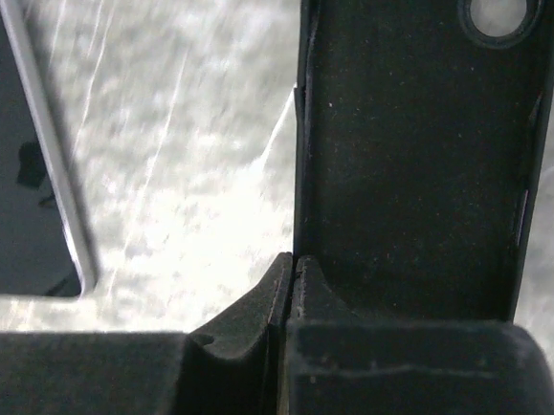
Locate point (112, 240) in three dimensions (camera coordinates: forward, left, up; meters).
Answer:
(0.194, 0.074, -0.015)

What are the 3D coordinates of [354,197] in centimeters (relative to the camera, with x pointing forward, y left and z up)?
(15.2, -2.9, 0.4)

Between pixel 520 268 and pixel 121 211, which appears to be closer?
pixel 520 268

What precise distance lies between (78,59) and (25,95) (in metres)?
0.025

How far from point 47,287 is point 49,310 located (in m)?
0.021

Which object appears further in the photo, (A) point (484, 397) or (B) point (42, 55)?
(B) point (42, 55)

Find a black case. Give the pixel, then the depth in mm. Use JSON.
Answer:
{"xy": [419, 155], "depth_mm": 142}

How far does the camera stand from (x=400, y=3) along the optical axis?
13.1 centimetres

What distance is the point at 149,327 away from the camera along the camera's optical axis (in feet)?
0.671

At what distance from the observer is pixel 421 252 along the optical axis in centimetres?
15.1

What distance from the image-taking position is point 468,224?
0.144 m

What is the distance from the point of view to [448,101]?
13.5cm

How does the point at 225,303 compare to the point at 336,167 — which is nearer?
the point at 336,167

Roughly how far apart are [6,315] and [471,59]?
249mm

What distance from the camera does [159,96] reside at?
165mm

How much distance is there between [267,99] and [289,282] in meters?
0.073

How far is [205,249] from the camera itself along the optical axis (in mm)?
182

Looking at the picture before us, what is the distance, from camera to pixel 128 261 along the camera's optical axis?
195mm
